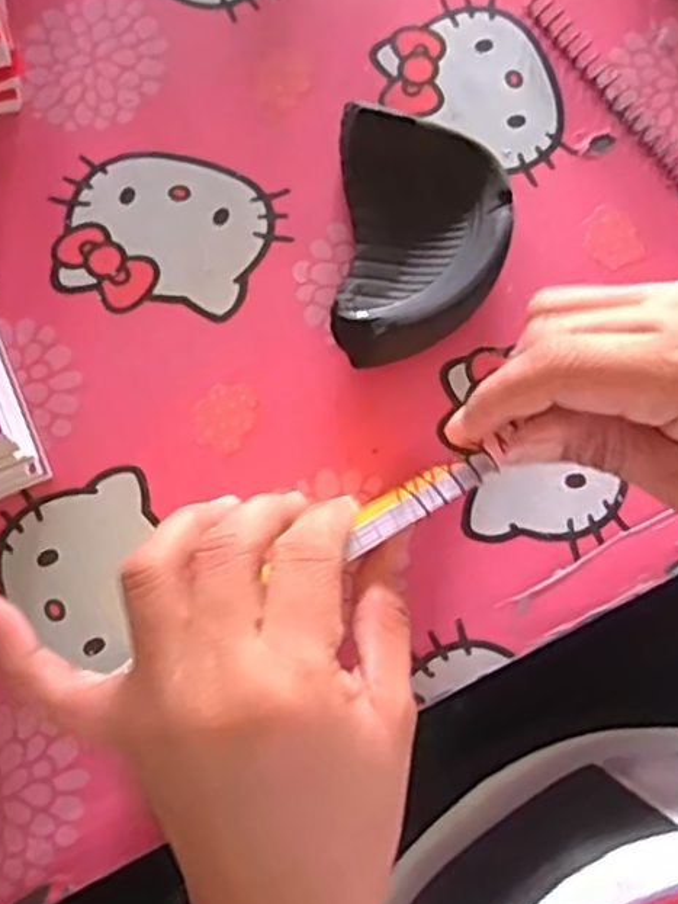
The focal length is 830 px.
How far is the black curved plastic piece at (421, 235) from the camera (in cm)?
33.3
